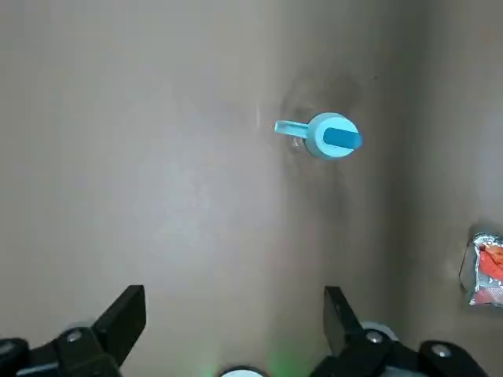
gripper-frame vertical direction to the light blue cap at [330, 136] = up
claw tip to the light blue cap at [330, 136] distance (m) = 0.297
